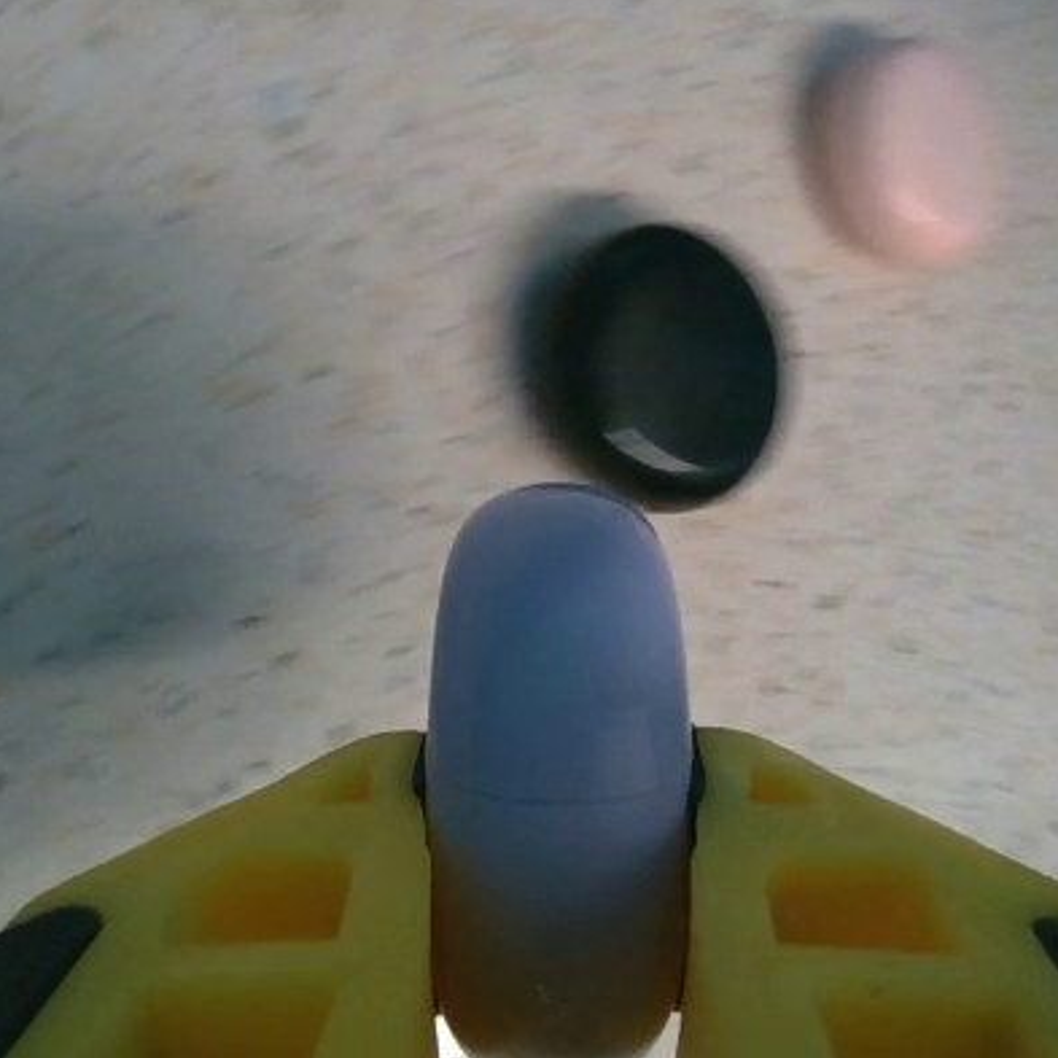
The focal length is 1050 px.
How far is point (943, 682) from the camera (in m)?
0.224
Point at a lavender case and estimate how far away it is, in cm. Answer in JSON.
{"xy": [555, 660], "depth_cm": 7.3}
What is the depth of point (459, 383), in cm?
17.0
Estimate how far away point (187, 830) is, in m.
0.071
